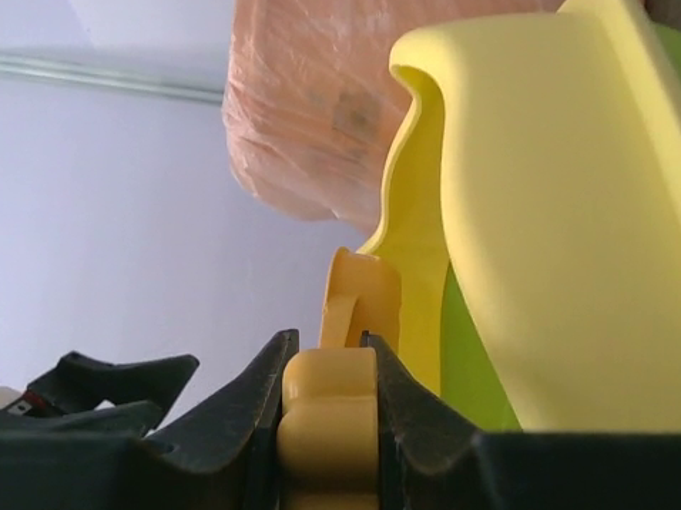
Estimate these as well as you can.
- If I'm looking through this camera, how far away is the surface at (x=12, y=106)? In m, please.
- 0.985 metres
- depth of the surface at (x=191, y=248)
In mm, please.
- 946 millimetres
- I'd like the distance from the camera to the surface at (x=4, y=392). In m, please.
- 0.418 metres
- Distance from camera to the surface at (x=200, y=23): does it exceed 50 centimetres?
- yes
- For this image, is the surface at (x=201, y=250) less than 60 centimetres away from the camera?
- no
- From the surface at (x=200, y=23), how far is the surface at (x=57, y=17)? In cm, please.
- 23.3 centimetres
